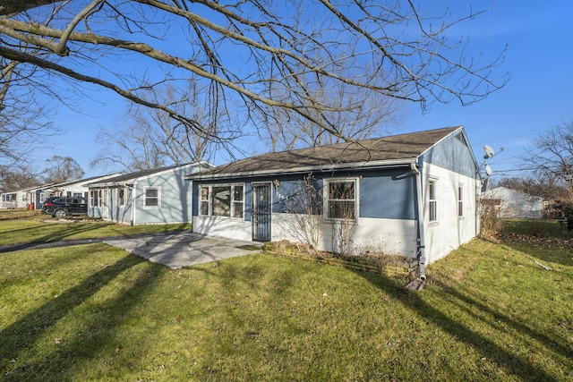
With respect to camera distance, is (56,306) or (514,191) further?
(514,191)

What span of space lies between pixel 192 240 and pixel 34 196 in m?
45.0

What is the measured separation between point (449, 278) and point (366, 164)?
3.28 meters

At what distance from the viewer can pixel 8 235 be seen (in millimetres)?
13734

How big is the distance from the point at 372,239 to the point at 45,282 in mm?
7577

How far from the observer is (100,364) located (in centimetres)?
343

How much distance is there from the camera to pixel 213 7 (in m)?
3.80

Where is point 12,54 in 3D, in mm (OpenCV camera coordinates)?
(-3050, -1527, 3367)

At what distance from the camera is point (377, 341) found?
13.0 feet

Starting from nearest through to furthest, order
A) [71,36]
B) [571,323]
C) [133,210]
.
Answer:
1. [71,36]
2. [571,323]
3. [133,210]

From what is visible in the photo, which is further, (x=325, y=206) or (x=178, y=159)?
(x=178, y=159)

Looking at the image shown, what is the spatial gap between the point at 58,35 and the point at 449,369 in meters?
5.51

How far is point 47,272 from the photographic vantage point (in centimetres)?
690

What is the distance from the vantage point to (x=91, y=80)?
154 inches

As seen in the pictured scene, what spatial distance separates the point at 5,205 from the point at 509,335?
234 ft

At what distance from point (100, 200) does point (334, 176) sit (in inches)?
860

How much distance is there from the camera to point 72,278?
6.48 meters

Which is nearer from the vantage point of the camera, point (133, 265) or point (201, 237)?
point (133, 265)

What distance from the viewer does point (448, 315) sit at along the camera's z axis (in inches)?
187

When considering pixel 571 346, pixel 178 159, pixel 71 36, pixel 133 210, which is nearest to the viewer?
pixel 71 36

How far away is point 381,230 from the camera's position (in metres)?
7.98

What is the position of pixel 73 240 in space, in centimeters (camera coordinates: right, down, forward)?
(-874, 202, 1241)

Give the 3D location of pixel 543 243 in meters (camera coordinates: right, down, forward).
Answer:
(10.52, 2.17, 12.39)
